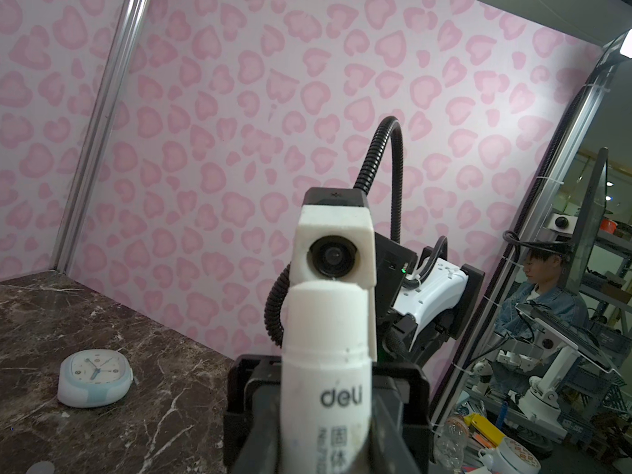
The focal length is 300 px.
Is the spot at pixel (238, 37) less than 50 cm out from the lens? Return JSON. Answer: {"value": false}
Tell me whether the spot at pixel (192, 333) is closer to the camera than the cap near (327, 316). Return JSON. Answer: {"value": false}
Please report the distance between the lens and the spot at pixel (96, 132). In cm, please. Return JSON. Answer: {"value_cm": 74.8}
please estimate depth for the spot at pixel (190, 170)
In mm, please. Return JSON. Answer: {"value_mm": 767}
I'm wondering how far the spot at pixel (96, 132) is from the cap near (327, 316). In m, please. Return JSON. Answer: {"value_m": 0.895}
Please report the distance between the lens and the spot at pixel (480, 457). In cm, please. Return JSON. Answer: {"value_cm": 74.1}
